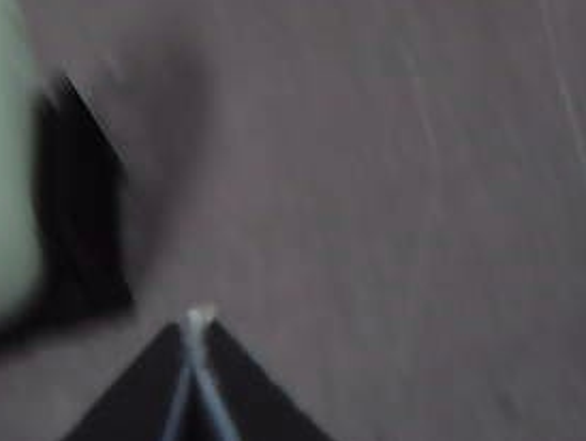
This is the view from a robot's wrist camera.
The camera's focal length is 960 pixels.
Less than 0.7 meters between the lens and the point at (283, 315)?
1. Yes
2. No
1
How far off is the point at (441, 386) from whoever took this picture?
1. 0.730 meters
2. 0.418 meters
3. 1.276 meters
2
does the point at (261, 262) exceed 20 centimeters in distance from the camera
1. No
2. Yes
2
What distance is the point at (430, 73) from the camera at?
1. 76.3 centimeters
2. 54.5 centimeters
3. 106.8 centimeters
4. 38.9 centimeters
2
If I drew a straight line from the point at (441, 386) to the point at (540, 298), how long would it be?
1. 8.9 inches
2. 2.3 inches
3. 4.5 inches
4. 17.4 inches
2
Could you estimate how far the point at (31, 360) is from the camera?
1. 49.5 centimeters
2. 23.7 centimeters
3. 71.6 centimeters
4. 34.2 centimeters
1
